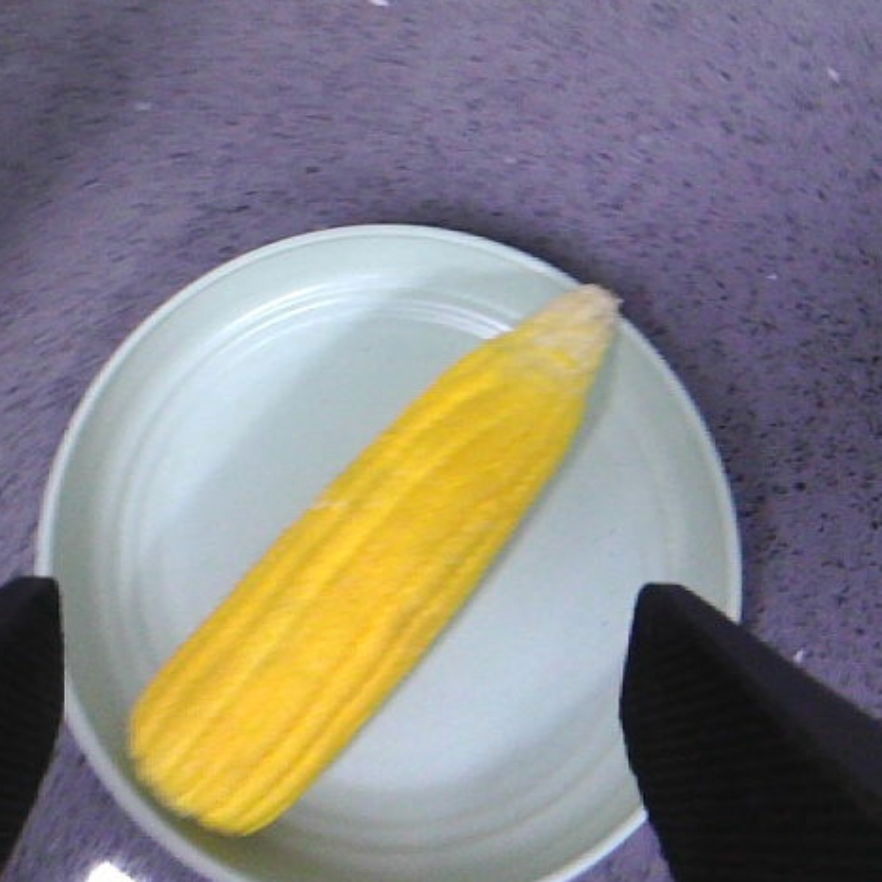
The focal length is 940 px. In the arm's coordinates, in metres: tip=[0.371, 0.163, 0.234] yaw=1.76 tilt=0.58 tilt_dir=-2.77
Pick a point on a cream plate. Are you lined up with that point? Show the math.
Cream plate: pixel (489, 784)
Spot straight below the gripper: (396, 628)
Offset right in the image: about 0.023 m
Offset up in the image: about -0.039 m
Image right, in the arm's axes = (cos(yaw), sin(yaw)) = (cos(1.76), sin(1.76)) = (-0.188, 0.982)
Image up, in the arm's axes = (-sin(yaw), cos(yaw)) = (-0.982, -0.188)
Move = offset right * image right + offset up * image up = 0.023 * (-0.188, 0.982) + (-0.039) * (-0.982, -0.188) = (0.034, 0.030) m
Goal = tip + move = (0.371, 0.163) + (0.034, 0.030) = (0.405, 0.193) m
Distance to move = sqrt(0.034^2 + 0.030^2) = 0.045 m
Lined up (within 0.02 m)? 0.045 >= 0.02, so no
